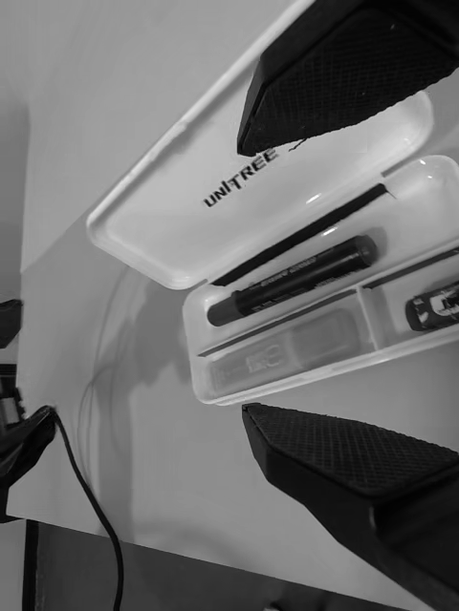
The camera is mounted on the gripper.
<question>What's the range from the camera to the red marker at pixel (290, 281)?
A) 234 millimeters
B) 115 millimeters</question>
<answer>A</answer>
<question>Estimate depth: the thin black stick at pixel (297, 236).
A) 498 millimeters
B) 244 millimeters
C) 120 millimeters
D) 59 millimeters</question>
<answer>B</answer>
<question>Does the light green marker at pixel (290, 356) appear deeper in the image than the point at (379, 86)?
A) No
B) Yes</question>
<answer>B</answer>
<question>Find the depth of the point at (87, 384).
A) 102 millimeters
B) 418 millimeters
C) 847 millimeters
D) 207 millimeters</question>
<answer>B</answer>
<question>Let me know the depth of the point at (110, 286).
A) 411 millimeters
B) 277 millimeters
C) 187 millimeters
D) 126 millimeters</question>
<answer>A</answer>
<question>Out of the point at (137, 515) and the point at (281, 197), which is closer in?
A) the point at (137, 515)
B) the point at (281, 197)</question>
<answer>B</answer>
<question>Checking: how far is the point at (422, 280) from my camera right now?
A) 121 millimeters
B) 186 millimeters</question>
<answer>B</answer>
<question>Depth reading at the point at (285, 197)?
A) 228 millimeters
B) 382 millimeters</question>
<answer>A</answer>
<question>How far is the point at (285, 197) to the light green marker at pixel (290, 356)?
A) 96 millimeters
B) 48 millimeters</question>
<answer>A</answer>
